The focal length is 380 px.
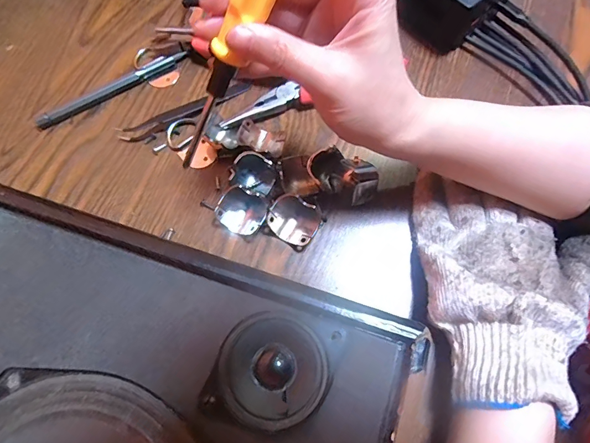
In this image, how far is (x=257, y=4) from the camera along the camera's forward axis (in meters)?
0.172

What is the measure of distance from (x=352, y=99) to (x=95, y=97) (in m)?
0.238

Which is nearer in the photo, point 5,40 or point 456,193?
point 456,193

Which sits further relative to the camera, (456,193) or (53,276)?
(456,193)

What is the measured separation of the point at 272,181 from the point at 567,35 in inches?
11.96

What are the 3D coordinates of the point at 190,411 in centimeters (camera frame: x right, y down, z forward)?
(-4.7, 8.5, 17.0)

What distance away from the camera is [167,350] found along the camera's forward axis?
0.178 meters

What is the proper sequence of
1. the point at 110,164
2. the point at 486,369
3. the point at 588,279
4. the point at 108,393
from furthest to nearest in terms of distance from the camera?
the point at 110,164 → the point at 588,279 → the point at 486,369 → the point at 108,393

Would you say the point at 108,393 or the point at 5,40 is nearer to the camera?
the point at 108,393

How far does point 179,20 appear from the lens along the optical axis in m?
0.346

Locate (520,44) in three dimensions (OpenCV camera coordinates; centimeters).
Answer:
(19.4, -15.2, 32.6)

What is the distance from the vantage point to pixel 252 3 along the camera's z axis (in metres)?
0.171

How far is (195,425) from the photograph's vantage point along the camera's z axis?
0.168 metres

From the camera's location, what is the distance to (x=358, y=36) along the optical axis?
0.593ft

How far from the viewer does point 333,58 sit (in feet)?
0.603

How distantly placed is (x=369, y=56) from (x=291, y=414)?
0.170 meters

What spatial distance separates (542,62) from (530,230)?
15.9cm

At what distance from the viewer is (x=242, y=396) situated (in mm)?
172

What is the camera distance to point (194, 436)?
0.545 ft

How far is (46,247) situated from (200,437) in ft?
0.396

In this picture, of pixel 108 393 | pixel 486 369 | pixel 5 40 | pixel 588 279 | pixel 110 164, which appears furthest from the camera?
pixel 5 40

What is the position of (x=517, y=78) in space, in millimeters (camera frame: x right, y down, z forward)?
(190, -122, 324)

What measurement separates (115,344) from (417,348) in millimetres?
139
